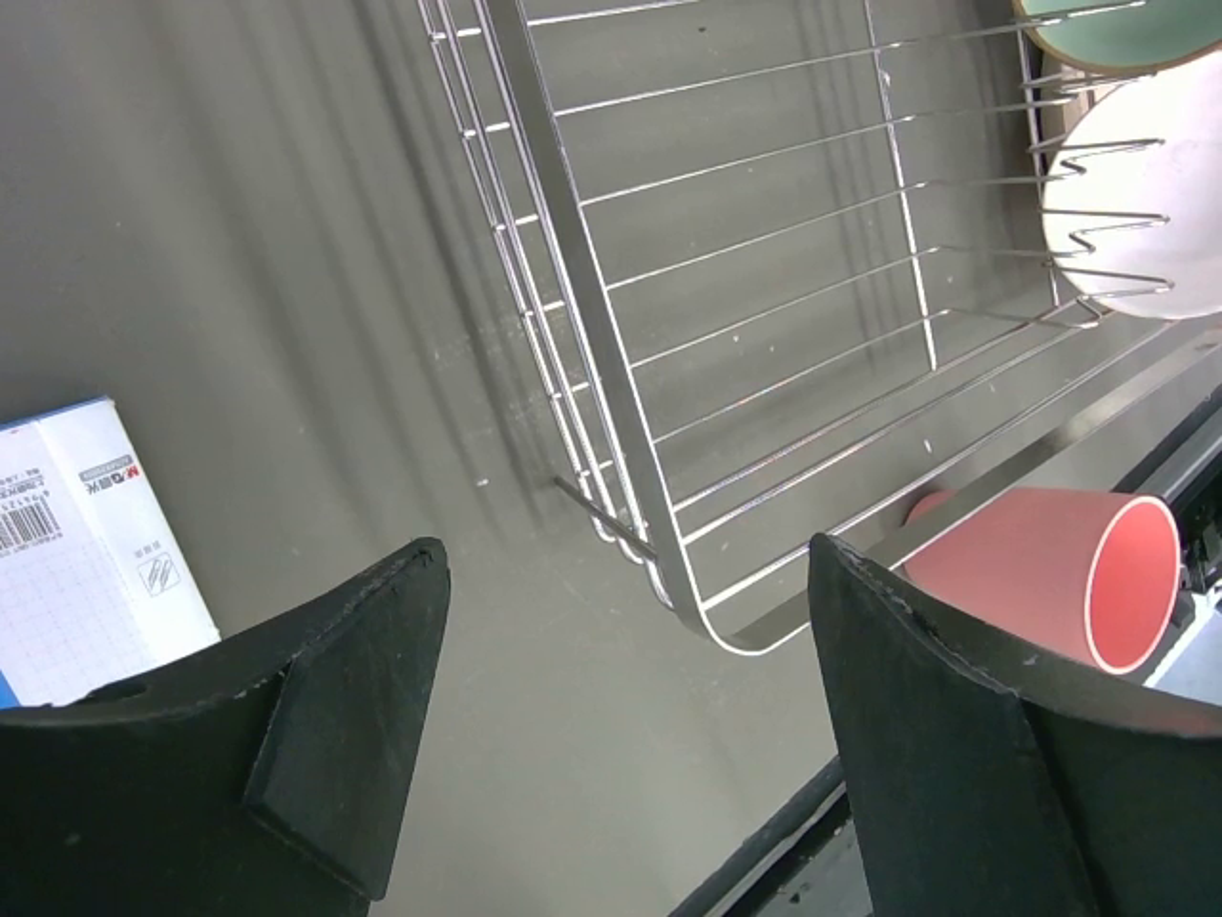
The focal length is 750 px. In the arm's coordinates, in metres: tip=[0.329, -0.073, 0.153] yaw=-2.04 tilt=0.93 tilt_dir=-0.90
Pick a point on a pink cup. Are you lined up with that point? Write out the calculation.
Pink cup: at (1032, 574)
Spot straight below the gripper: (445, 494)
Gap right in the picture: about 0.235 m
Gap up in the picture: about -0.042 m
Picture right, in the arm's axes = (cos(yaw), sin(yaw)) = (cos(-2.04), sin(-2.04)) = (-0.452, -0.892)
Picture up, in the arm's axes = (-sin(yaw), cos(yaw)) = (0.892, -0.452)
Move = gap right * picture right + gap up * picture up = 0.235 * (-0.452, -0.892) + (-0.042) * (0.892, -0.452) = (-0.144, -0.191) m
New position = tip + move = (0.329, -0.073) + (-0.144, -0.191) = (0.185, -0.264) m
Distance to move = sqrt((-0.144)^2 + (-0.191)^2) = 0.239 m
Lined up (within 0.02 m)? 0.239 >= 0.02, so no
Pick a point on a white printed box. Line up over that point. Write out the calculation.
White printed box: at (77, 545)
Spot straight below the gripper: (445, 494)
Gap right in the picture: about -0.107 m
Gap up in the picture: about -0.007 m
Picture right, in the arm's axes = (cos(yaw), sin(yaw)) = (cos(-2.04), sin(-2.04)) = (-0.452, -0.892)
Picture up, in the arm's axes = (-sin(yaw), cos(yaw)) = (0.892, -0.452)
Move = gap right * picture right + gap up * picture up = -0.107 * (-0.452, -0.892) + (-0.007) * (0.892, -0.452) = (0.042, 0.099) m
New position = tip + move = (0.329, -0.073) + (0.042, 0.099) = (0.371, 0.026) m
Distance to move = sqrt(0.042^2 + 0.099^2) = 0.108 m
Lined up before moving (within 0.02 m)? 0.108 >= 0.02, so no
